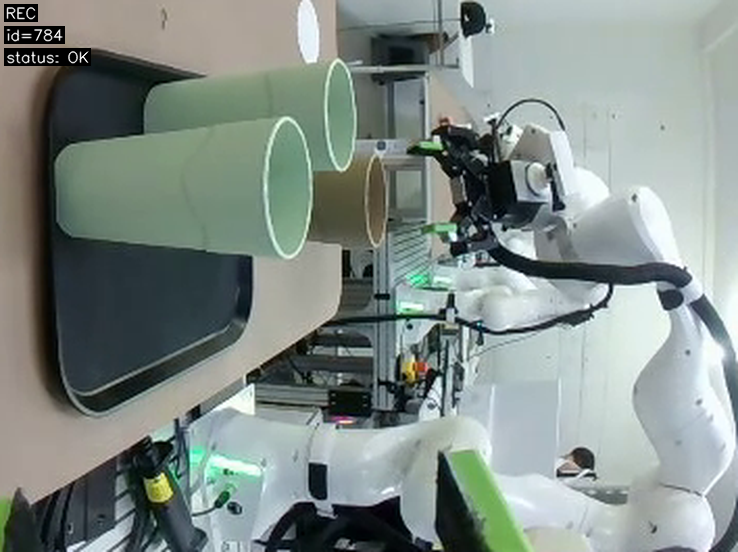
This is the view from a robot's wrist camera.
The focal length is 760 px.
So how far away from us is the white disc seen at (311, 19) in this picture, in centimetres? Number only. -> 102
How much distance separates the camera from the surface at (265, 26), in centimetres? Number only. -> 86
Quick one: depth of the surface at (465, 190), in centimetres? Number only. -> 88
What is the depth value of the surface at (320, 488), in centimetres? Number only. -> 100
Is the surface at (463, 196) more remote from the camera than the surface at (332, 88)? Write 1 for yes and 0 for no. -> 1
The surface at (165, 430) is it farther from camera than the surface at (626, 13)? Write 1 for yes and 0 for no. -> 0
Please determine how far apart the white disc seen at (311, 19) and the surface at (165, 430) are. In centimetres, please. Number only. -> 59
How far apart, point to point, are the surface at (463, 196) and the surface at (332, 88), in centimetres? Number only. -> 34
